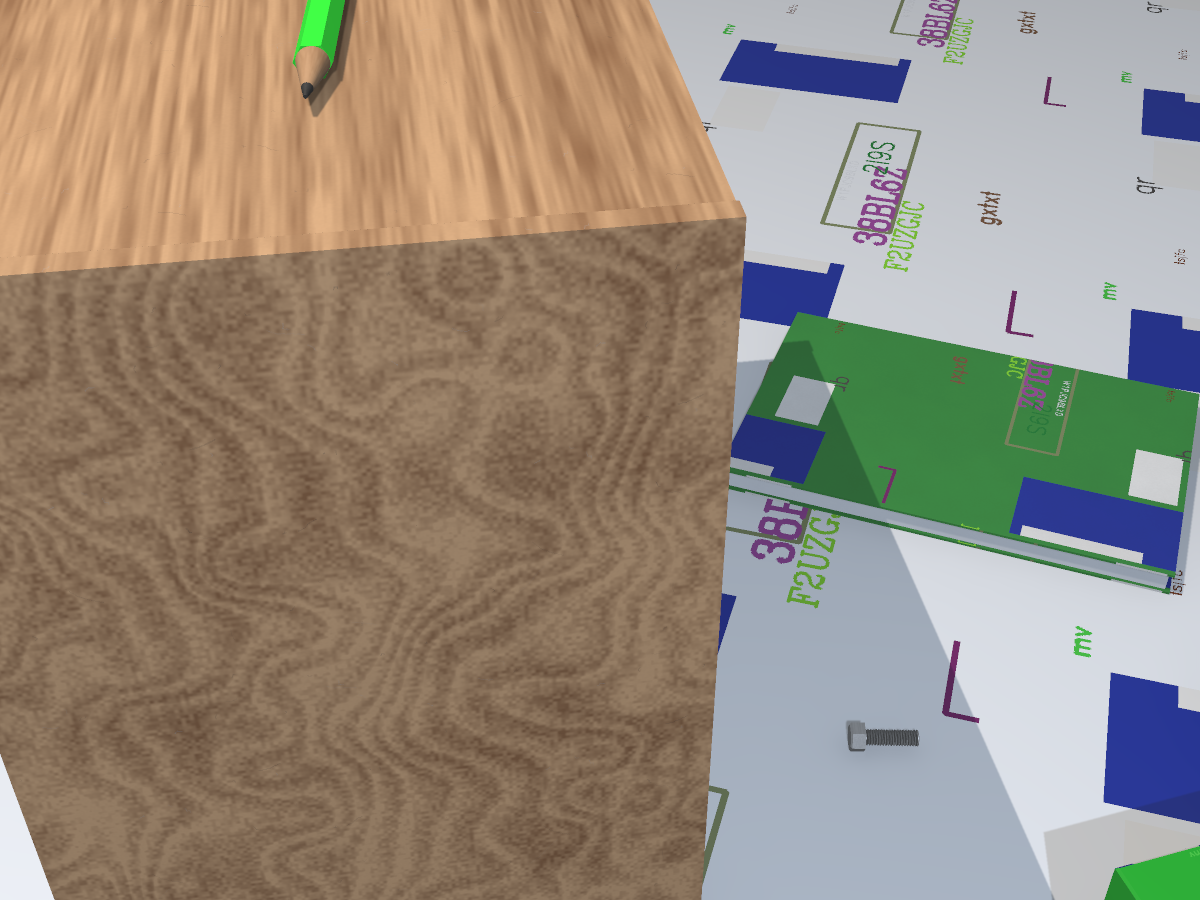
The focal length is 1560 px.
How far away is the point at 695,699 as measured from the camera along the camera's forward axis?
404 mm

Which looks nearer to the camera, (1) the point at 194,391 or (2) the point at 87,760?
(1) the point at 194,391

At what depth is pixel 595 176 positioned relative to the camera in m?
0.329

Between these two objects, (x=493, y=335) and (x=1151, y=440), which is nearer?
(x=493, y=335)

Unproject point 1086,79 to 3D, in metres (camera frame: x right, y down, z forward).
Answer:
(0.305, -0.232, 0.974)

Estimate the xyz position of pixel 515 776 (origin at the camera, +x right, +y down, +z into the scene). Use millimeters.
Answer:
(-22, 87, 413)

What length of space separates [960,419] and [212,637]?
1.353 feet

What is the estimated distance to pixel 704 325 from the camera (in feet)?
1.082

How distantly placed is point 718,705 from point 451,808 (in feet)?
0.575

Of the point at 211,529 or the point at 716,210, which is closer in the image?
the point at 716,210

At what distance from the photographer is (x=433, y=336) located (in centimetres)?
32.1

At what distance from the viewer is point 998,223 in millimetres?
838

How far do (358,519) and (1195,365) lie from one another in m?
0.516

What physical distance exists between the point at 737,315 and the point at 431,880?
19.8 cm

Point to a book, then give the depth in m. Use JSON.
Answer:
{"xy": [973, 449], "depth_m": 0.671}

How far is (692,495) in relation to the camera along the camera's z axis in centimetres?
36.0

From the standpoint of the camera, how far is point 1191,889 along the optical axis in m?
0.423

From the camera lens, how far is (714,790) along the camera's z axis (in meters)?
0.541
